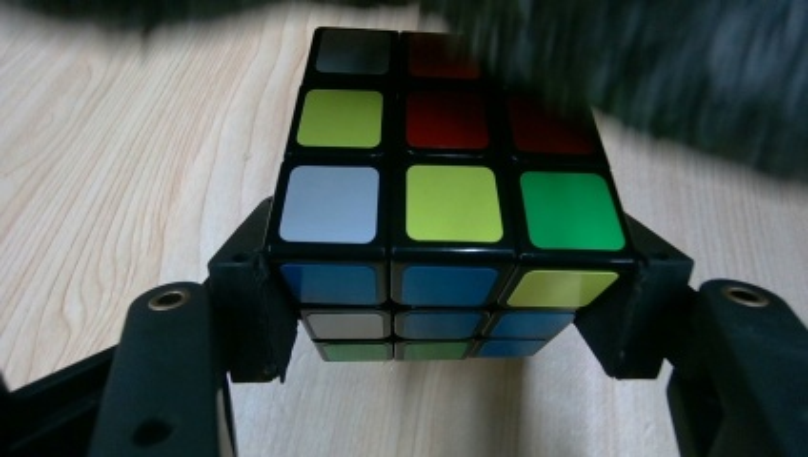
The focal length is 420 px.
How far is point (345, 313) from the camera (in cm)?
8.6
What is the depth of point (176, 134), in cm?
20.0
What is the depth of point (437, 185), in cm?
7.8
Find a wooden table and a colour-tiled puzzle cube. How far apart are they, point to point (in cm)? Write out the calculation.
Wooden table: pixel (117, 172), depth ≈ 19.2 cm
Colour-tiled puzzle cube: pixel (448, 202), depth ≈ 7.6 cm
Offset across the image ≈ 14.4 cm
Depth offset = 19.2 − 7.6 = 11.6 cm
Straight-line distance = √(offset across the image² + depth offset²) = √(14.4² + 11.6²) = 18.5 cm
